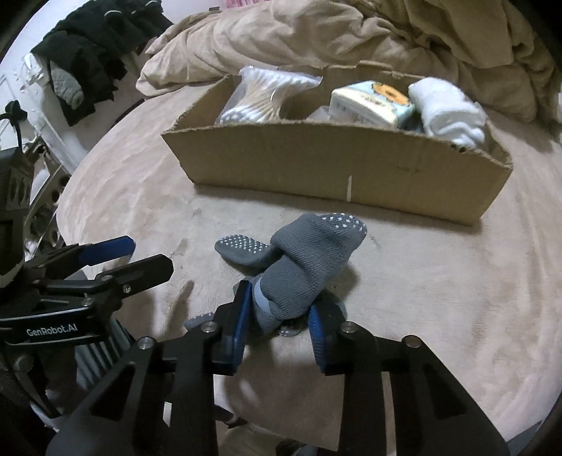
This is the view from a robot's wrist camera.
So how far away from us is the open cardboard box seen at (337, 168) in this picture?
12.6 cm

So how far away from us is the spot at pixel (360, 76) in this picture?
16.0 cm

So how far away from us is the spot at pixel (290, 275) in this picture?
9.9 cm

So how far away from us is the tissue pack seen at (372, 102) in this picture?
11.1 cm

So how far away from us is the spot at pixel (279, 81) in this picture?
15.7 cm

